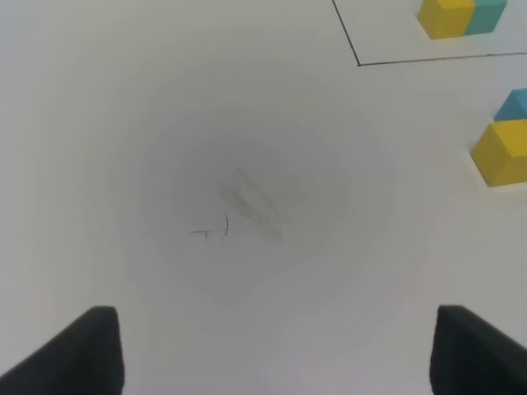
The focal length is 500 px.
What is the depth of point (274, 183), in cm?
42.5
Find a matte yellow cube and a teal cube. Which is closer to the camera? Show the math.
Matte yellow cube: pixel (500, 151), depth ≈ 42.2 cm
Teal cube: pixel (482, 18), depth ≈ 54.8 cm
Compare the depths: 42.2 < 54.8
Answer: matte yellow cube
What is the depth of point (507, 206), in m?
0.428
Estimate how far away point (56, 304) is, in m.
0.351
